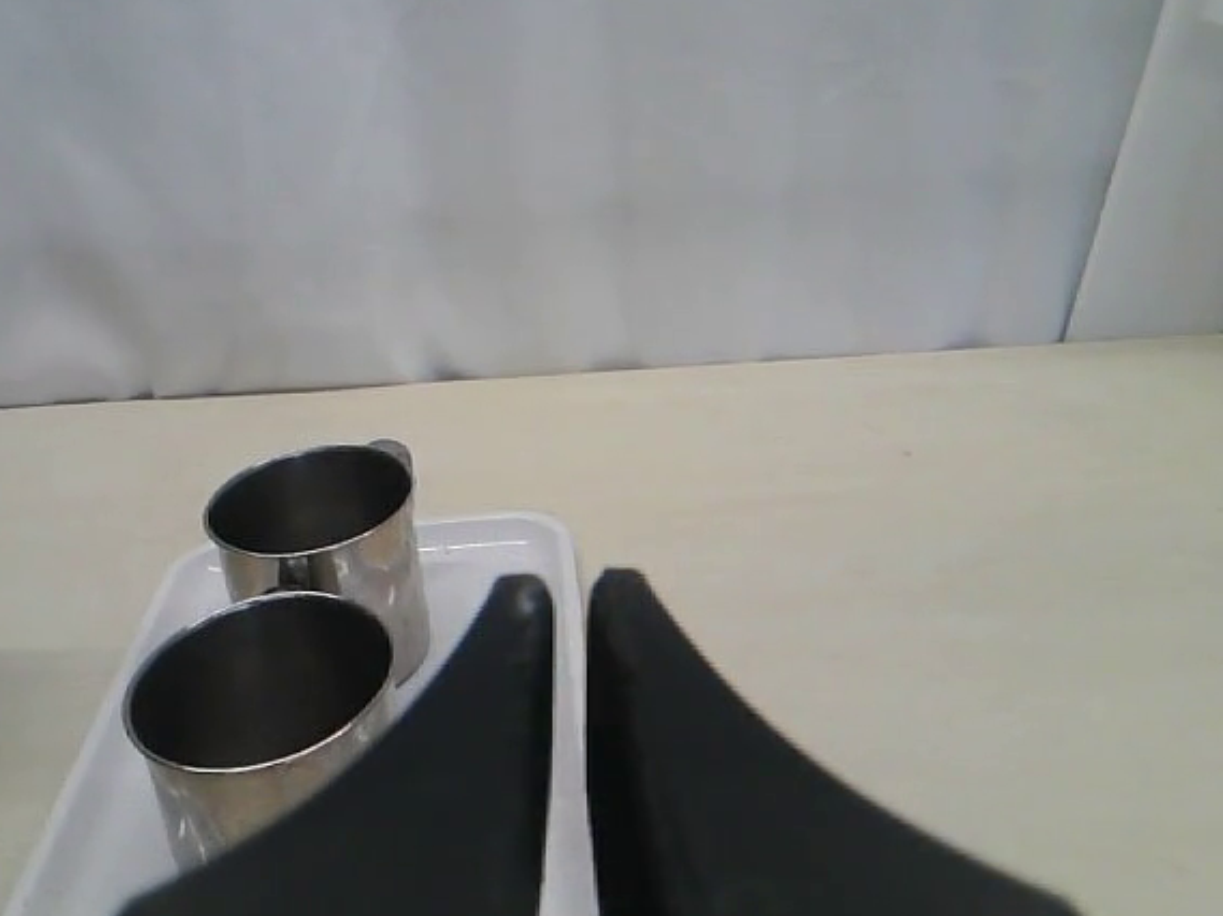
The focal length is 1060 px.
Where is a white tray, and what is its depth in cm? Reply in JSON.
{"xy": [102, 852], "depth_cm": 37.7}
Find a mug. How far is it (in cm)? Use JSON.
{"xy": [261, 702], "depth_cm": 38.2}
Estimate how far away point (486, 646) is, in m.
0.096
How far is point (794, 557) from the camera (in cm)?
51.2
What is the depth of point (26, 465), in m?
0.654
